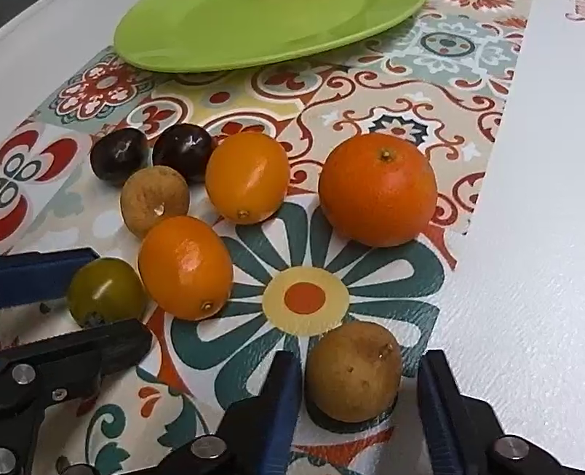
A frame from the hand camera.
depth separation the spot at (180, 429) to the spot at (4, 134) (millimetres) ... 136
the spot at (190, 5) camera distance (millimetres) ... 312
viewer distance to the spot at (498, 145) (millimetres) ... 181
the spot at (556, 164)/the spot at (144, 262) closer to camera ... spot at (144, 262)
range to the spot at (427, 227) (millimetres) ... 160
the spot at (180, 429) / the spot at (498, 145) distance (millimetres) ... 170
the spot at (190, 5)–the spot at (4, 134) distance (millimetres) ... 170
